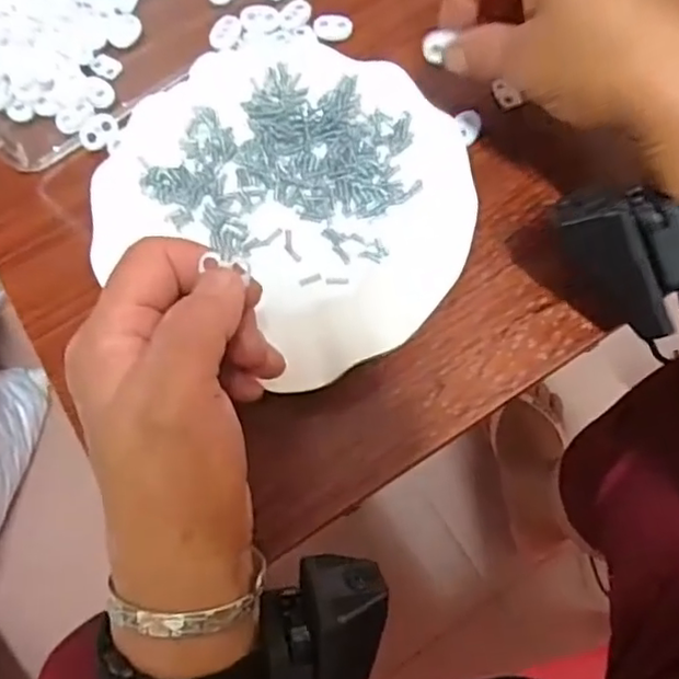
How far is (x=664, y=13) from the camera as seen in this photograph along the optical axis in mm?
260

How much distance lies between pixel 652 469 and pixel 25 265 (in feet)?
1.17

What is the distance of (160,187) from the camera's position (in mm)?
347

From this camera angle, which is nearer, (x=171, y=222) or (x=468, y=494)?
(x=171, y=222)

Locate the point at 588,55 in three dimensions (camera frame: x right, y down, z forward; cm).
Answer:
(9.9, -11.3, 26.8)

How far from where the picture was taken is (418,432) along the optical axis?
31.2cm

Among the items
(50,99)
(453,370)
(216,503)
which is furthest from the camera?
(50,99)

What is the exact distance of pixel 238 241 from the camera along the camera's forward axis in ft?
1.13

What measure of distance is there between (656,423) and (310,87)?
0.26 metres

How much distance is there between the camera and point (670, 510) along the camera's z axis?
360mm

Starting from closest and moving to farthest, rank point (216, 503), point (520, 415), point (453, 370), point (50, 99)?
point (216, 503)
point (453, 370)
point (50, 99)
point (520, 415)

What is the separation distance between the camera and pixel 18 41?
376 millimetres

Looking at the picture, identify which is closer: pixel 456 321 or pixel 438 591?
pixel 456 321

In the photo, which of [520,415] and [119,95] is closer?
[119,95]

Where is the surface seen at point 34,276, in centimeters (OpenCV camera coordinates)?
(-16.1, -3.3, 35.6)

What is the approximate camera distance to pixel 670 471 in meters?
0.36

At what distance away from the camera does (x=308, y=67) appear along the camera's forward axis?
0.36 m

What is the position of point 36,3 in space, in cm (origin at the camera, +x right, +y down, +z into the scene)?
(-17.2, -19.1, 38.4)

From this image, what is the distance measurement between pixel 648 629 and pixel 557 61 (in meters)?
0.29

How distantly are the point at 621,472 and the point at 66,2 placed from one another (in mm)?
422

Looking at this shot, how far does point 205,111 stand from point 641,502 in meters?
0.32

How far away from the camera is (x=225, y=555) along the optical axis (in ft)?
0.71

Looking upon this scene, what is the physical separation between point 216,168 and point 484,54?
146mm
